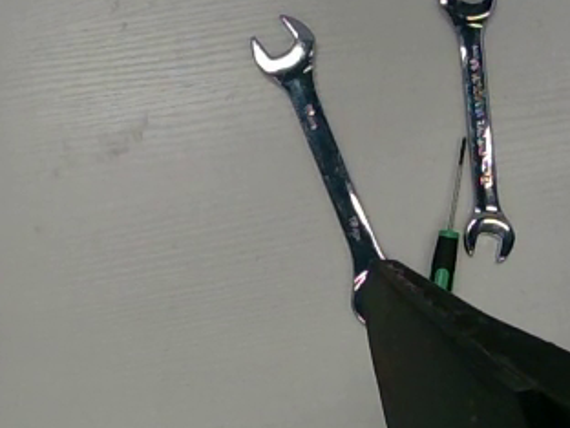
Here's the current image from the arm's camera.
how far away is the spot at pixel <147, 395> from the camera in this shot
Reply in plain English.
In this image, the depth of the spot at pixel <147, 395> is roughly 37.7 cm.

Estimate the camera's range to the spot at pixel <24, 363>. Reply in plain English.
Relative to the camera, the spot at pixel <24, 363> sits at a depth of 37.8 cm.

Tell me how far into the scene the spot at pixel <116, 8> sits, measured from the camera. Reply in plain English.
From where the picture was taken, the spot at pixel <116, 8> is about 38.0 cm away.

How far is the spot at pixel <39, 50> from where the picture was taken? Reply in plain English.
In this image, the depth of the spot at pixel <39, 50> is roughly 38.0 cm.

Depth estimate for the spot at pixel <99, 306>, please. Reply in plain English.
The depth of the spot at pixel <99, 306> is 37.8 cm.

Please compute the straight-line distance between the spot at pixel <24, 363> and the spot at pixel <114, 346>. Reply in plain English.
distance from the spot at pixel <24, 363> to the spot at pixel <114, 346> is roughly 5.1 cm

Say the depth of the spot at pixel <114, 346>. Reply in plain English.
From the viewpoint of this photo, the spot at pixel <114, 346> is 37.7 cm away.

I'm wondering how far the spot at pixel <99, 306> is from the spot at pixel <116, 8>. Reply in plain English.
As the crow flies, the spot at pixel <116, 8> to the spot at pixel <99, 306> is 16.3 cm.

